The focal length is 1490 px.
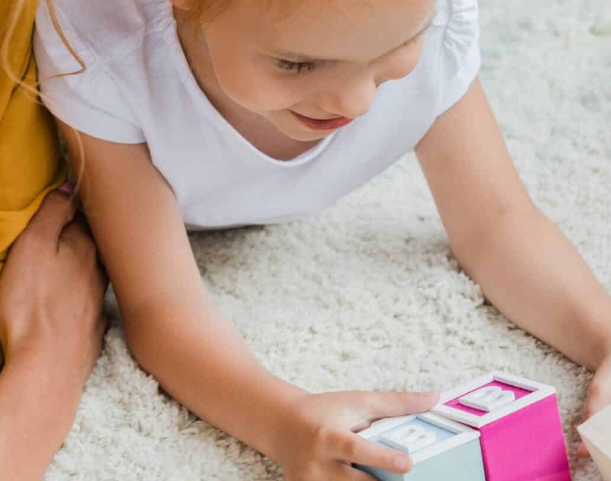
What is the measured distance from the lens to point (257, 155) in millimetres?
1035

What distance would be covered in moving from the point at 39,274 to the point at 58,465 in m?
0.14

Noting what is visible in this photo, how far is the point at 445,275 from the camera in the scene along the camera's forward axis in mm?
1112

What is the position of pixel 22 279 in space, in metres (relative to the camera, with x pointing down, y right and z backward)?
(0.03, -0.20, -1.06)

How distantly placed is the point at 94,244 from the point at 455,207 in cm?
27

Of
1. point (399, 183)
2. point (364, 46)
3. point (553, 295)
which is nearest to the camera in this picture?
point (364, 46)

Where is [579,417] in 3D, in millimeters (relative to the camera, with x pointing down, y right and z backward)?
(116, 181, -980)

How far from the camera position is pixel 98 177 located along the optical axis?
1.04 metres

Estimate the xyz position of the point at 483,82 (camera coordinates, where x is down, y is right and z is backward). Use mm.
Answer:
(-142, 160, -1333)

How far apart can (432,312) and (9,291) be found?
0.30 m

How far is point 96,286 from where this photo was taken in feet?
3.59

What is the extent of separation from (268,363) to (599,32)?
519 mm

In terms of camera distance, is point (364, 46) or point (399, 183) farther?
point (399, 183)

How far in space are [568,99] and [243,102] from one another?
1.54 feet

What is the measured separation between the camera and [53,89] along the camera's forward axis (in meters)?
1.02

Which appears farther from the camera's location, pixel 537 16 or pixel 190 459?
pixel 537 16

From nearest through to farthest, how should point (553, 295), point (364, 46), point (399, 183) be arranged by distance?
point (364, 46), point (553, 295), point (399, 183)

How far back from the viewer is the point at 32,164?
1083mm

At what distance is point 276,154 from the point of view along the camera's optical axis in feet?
3.49

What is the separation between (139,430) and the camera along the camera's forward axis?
102 cm

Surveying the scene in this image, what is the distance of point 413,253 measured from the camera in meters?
1.15

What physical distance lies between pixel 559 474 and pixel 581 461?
0.03 metres
